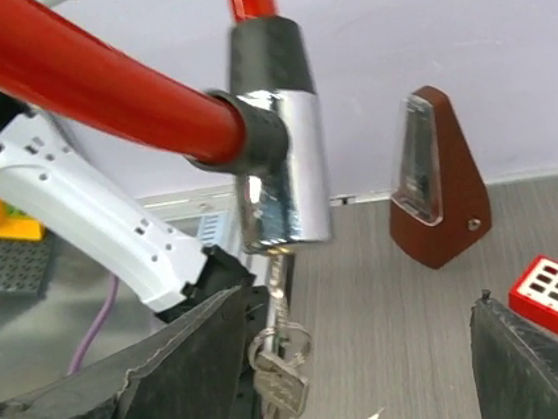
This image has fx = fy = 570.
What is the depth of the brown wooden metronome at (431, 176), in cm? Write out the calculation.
Real span ~ 10.1 cm
Opposite edges: (395, 192), (473, 160)
Apparent span = sqrt((473 - 395)**2 + (192 - 160)**2) = 84 px
Distance = focal length * real span / apparent span = 570 * 10.1 / 84 = 68.5 cm
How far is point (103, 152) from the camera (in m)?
0.821
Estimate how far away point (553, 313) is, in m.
0.580
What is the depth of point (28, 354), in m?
0.705
